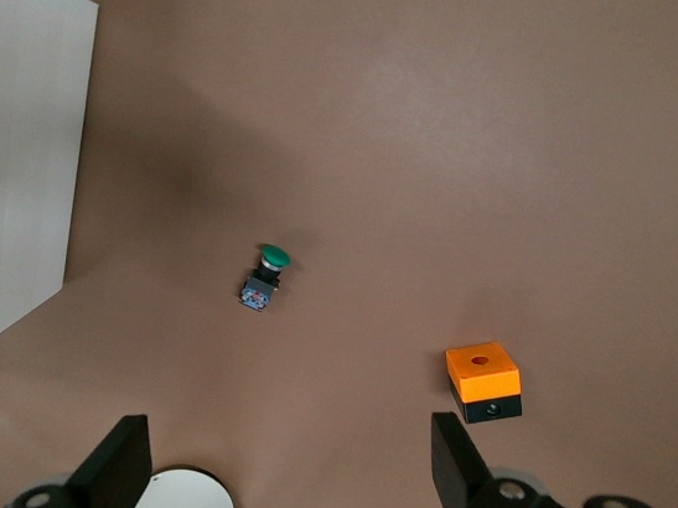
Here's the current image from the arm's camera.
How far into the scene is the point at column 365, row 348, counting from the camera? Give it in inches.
25.7 in
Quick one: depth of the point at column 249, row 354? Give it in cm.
65.0 cm
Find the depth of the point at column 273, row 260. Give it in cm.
57.9 cm
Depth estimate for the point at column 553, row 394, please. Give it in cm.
67.9 cm
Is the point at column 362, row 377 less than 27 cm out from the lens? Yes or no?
no
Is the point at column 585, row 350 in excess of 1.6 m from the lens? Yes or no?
no
